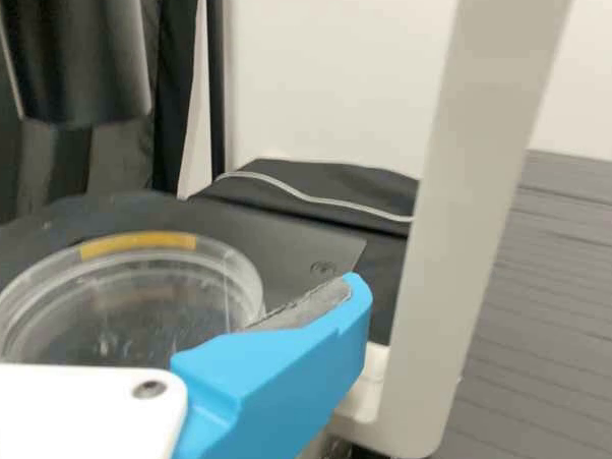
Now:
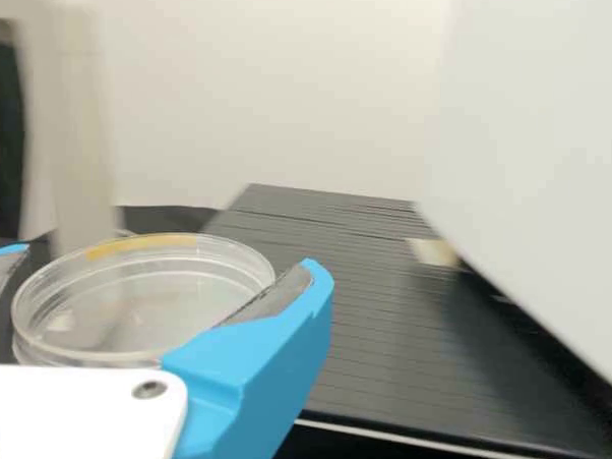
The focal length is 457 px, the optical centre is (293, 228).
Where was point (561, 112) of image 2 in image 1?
out of view
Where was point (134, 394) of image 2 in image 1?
on the gripper
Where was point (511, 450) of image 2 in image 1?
out of view
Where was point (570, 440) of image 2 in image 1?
out of view
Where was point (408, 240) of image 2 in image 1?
out of view
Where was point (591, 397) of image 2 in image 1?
out of view
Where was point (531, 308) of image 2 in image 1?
out of view
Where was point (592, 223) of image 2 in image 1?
out of view
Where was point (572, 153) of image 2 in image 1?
out of view
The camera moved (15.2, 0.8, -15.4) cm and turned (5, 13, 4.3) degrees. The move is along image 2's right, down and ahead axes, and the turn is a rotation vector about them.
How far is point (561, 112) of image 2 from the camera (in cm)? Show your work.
Match in image 1: out of view, so can't triangulate
Depth by eye ~ 33.1 cm
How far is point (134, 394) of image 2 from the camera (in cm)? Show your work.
Match in image 1: it moves with the camera, so can't triangulate
Depth by eye ~ 6.5 cm
